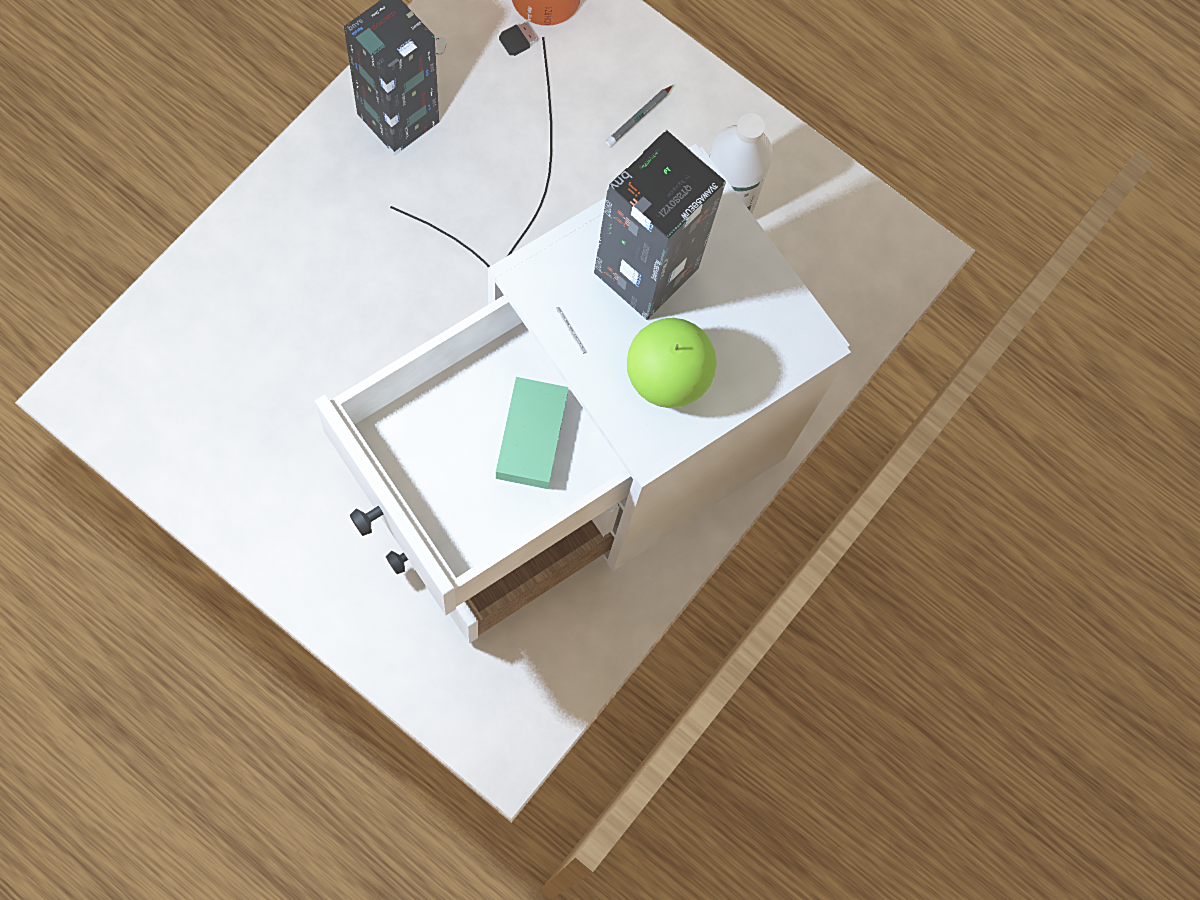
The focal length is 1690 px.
In camera coordinates, the plug at (517, 39) has a depth of 6.8 feet.
Between the block at (531, 433) and the plug at (517, 39), the distance is 2.1 feet.
In camera coordinates, the block at (531, 433) has a depth of 5.5 feet.
Between point (578, 546) and point (81, 778), the object deeper in the scene is point (81, 778).
Relative to point (698, 392), the box at (393, 73) is further back by 1.1 feet.
